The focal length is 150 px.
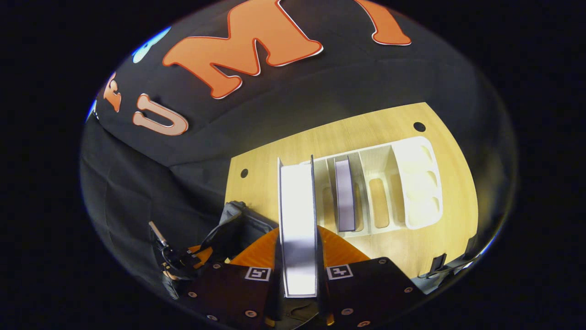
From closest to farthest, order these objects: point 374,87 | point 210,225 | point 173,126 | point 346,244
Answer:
1. point 346,244
2. point 374,87
3. point 173,126
4. point 210,225

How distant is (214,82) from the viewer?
32.6 centimetres

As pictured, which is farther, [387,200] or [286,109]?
[286,109]

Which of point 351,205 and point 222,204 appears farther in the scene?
point 222,204

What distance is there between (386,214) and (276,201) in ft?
1.38

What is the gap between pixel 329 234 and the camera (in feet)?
0.39

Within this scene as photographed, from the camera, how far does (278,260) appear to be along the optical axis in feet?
0.27

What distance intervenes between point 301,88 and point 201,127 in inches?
17.81

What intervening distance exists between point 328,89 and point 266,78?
0.669ft

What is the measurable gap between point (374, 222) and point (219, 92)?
0.68 metres

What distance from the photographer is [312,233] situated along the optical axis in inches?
4.46

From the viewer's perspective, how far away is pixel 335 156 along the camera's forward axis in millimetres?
348

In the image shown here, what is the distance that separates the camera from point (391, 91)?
39.8 cm

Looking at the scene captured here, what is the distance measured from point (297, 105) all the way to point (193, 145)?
58.6 cm

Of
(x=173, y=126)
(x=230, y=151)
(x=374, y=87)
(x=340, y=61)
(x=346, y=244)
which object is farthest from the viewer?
(x=230, y=151)

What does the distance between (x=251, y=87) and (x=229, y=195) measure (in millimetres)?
622

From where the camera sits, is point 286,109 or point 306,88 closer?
point 306,88

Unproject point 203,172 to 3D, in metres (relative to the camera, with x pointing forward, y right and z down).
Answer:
(0.884, -0.627, 0.028)

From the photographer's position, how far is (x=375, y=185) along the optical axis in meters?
0.43

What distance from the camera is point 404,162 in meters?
0.27

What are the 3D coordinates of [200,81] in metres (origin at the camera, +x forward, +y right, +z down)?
(0.305, -0.290, -0.304)

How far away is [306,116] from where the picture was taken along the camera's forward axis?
0.57 meters

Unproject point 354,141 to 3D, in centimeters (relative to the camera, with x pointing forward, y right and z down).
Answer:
(54.5, 23.7, -12.5)
